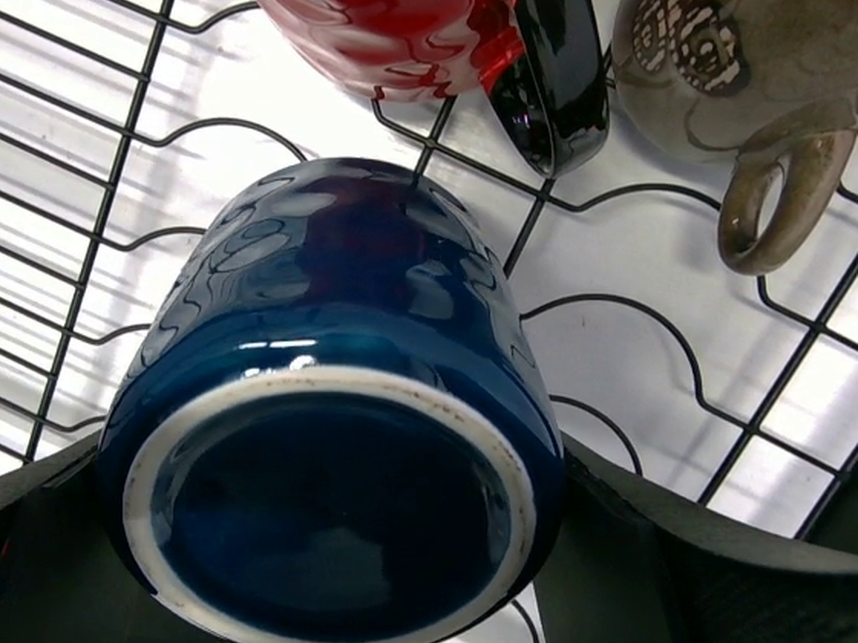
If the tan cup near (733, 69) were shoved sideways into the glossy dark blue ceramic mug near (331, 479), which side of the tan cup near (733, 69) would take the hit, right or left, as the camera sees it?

left

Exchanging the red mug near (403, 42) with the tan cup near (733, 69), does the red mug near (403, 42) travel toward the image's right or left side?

right

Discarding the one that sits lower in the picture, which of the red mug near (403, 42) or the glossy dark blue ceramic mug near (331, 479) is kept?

the red mug

